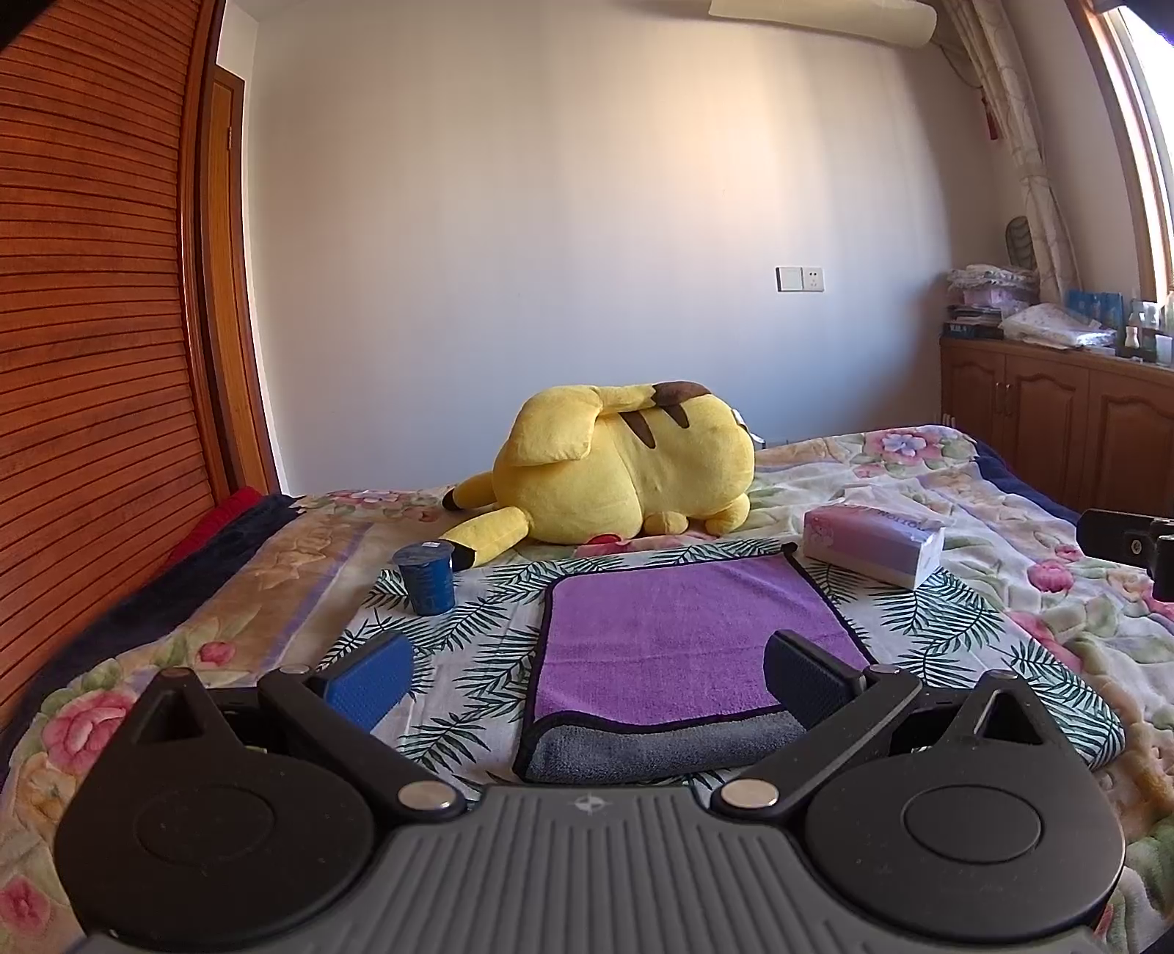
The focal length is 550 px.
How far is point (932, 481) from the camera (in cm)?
87.2
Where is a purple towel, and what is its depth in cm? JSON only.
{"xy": [654, 654], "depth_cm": 46.6}
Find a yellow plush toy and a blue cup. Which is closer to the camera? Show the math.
Yellow plush toy: pixel (588, 461), depth ≈ 75.7 cm
Blue cup: pixel (425, 564), depth ≈ 55.8 cm
Compare the depths: 55.8 < 75.7
Closer: blue cup
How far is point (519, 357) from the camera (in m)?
1.743
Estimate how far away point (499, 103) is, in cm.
145.2
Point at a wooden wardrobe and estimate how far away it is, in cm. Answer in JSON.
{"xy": [124, 455], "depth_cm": 57.6}
